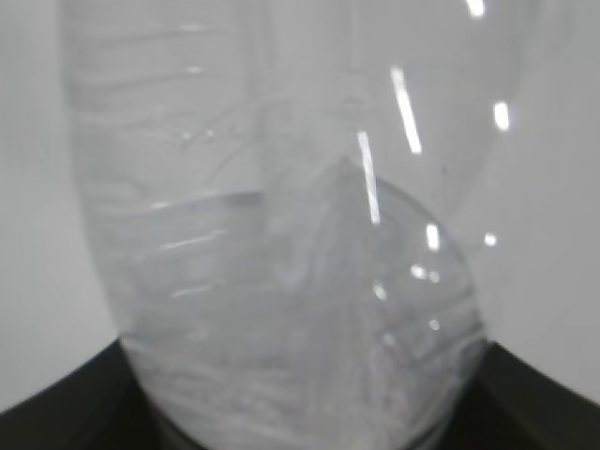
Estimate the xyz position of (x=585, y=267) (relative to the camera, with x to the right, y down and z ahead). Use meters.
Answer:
(0.209, 0.044, 0.342)

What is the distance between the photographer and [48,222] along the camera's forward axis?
1.254 feet

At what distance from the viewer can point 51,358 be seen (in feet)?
1.263

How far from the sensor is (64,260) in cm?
40.0

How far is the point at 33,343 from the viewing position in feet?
1.200

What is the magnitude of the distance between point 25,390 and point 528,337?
1.276 ft

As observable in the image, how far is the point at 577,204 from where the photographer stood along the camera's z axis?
0.341m

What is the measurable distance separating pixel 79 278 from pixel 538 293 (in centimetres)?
38.7

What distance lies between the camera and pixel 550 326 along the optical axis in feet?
1.157

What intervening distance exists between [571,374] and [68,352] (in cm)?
41.2

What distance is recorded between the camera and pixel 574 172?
34.0cm

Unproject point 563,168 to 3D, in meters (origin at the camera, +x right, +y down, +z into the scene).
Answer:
(0.193, -0.029, 0.341)

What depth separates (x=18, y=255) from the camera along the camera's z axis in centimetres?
35.2

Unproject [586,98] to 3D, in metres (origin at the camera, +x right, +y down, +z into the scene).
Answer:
(0.206, -0.079, 0.335)

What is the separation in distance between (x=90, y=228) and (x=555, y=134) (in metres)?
0.400

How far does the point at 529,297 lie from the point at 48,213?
0.389 metres

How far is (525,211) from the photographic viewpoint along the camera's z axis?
349 mm

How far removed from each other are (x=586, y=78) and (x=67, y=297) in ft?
1.473
